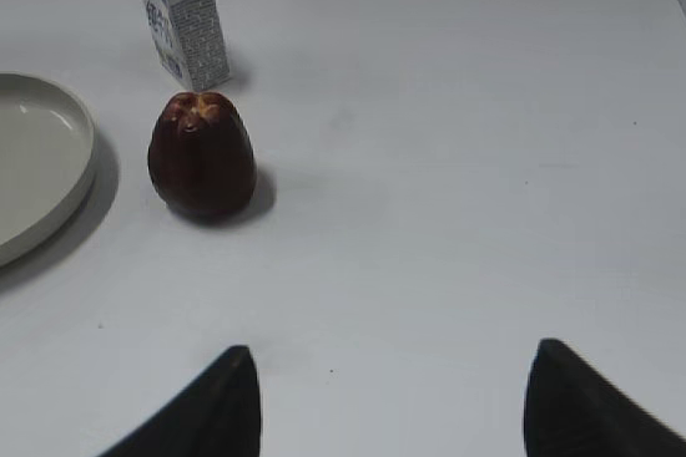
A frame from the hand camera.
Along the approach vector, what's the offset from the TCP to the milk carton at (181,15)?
The milk carton at (181,15) lies ahead of the gripper tips, along the gripper axis, by 15.1 in.
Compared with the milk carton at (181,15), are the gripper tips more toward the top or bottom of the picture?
The gripper tips are closer to the bottom edge than the milk carton at (181,15).
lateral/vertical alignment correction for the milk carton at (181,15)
Depth aside, aligning with the milk carton at (181,15) needs a move of 5.8 in left and 2.1 in up.
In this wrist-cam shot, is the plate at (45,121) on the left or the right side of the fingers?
Relative to my fingers, the plate at (45,121) is on my left.
